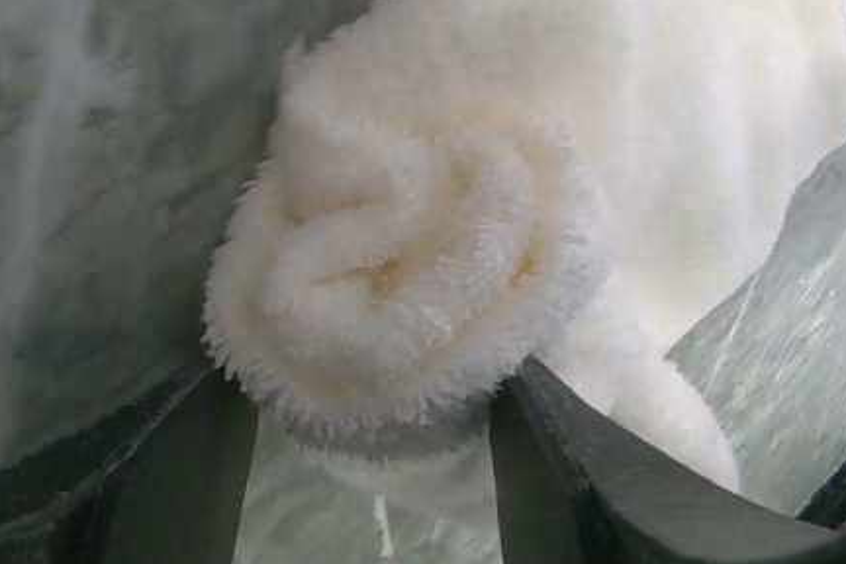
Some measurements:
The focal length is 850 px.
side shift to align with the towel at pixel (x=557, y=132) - Right by 1.2 inches.
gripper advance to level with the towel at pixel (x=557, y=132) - 0.9 inches.
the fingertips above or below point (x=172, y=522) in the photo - Above.
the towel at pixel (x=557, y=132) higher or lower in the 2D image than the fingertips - Higher.
